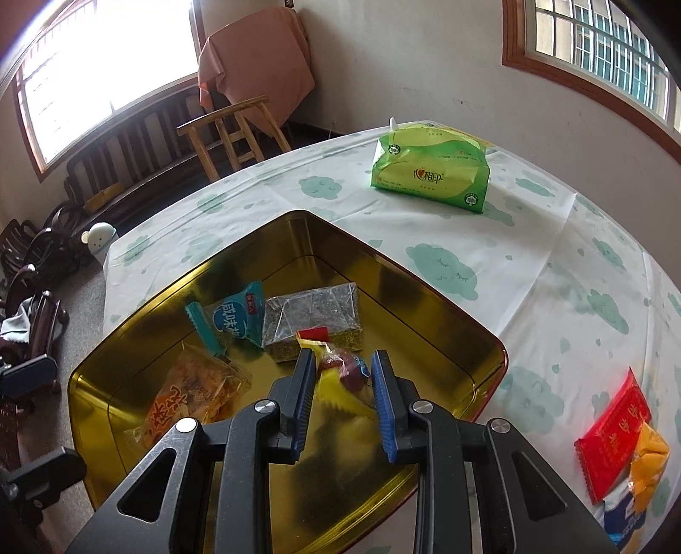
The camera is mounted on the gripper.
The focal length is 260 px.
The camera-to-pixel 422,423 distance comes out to seven centimetres.
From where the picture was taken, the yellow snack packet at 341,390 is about eleven centimetres away.
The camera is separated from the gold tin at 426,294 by fourteen centimetres.
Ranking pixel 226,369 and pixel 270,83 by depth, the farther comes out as pixel 270,83.
